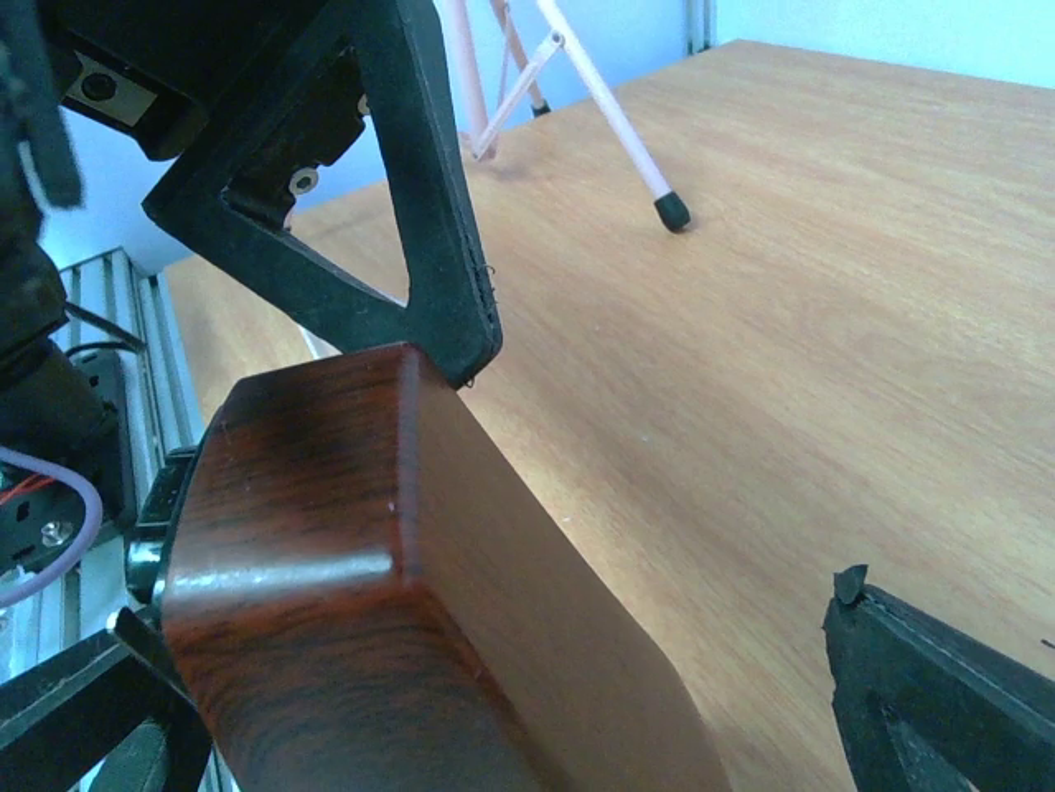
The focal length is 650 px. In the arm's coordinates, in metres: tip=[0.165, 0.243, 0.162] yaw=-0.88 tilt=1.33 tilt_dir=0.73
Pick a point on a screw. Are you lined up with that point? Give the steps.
Screw: pixel (56, 532)
Spot straight below the gripper: (527, 621)
Error right in the picture ≈ -0.271 m
Error up in the picture ≈ 0.157 m
Picture right, in the arm's axes = (cos(yaw), sin(yaw)) = (cos(-0.88), sin(-0.88)) = (0.637, -0.771)
Picture up, in the arm's axes = (-sin(yaw), cos(yaw)) = (0.771, 0.637)
Move = error right × picture right + error up × picture up = -0.271 × (0.637, -0.771) + 0.157 × (0.771, 0.637) = (-0.052, 0.309) m
Target = tip + move = (0.165, 0.243) + (-0.052, 0.309) = (0.113, 0.552) m
Distance to move = √((-0.052)² + 0.309²) = 0.313 m
Lined up (within 0.02 m)? 0.313 ≥ 0.02, so no
